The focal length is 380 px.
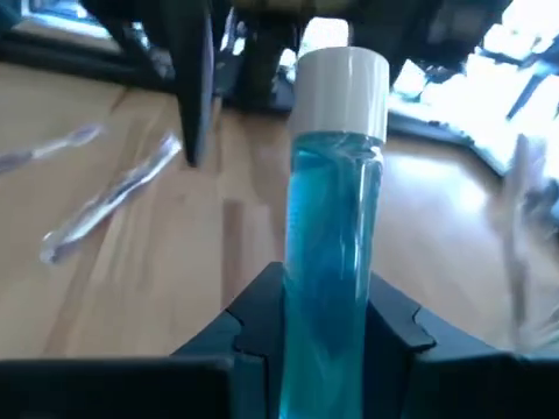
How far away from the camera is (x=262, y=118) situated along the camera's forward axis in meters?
0.516

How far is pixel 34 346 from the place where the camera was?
0.201 metres

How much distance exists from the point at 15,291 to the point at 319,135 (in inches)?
9.05

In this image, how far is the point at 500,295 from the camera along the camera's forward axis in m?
0.340

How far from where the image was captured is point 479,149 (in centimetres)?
59.5

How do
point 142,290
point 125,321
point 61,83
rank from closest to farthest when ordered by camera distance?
point 125,321, point 142,290, point 61,83

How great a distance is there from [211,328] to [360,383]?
0.036 m

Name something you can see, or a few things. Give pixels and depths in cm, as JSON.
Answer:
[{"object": "small white-capped bottle", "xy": [335, 221], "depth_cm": 7.8}]

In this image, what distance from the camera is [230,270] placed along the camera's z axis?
0.283 meters

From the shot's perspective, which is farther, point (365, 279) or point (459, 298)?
point (459, 298)

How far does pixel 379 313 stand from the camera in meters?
0.072

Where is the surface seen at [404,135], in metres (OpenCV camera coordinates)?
(0.195, -0.116, 0.586)

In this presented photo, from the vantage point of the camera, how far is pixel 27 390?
0.034 m

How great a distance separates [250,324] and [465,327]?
285mm

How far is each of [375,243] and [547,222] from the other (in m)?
0.266

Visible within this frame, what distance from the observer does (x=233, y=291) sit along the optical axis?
0.267 metres

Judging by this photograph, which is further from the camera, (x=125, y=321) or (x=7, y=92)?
(x=7, y=92)

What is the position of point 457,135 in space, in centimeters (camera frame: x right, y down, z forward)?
(28.9, -12.0, 60.8)
